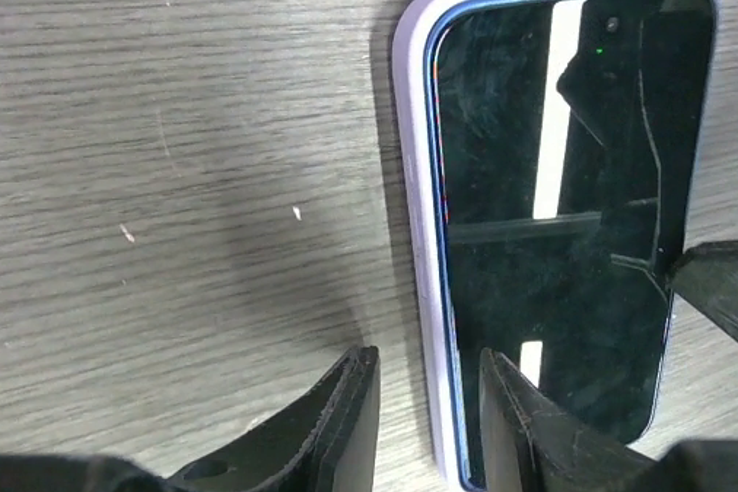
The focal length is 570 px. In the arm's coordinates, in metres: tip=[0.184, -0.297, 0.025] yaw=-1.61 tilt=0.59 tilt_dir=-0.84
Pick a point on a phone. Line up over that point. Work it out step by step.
Phone: at (550, 88)
Where the gripper would land: (407, 338)
Offset right in the picture ≈ 0.030 m
Offset up in the picture ≈ 0.066 m
Picture right, in the arm's axes = (cos(yaw), sin(yaw)) = (cos(-1.61), sin(-1.61)) = (-0.039, -0.999)
Picture up, in the arm's axes = (-sin(yaw), cos(yaw)) = (0.999, -0.039)
Move = offset right * picture right + offset up * picture up = 0.030 * (-0.039, -0.999) + 0.066 * (0.999, -0.039) = (0.065, -0.033) m
Target = tip + move = (0.184, -0.297) + (0.065, -0.033) = (0.249, -0.330) m
Distance to move = sqrt(0.065^2 + (-0.033)^2) = 0.073 m
Already lined up (within 0.02 m)? 0.073 >= 0.02, so no
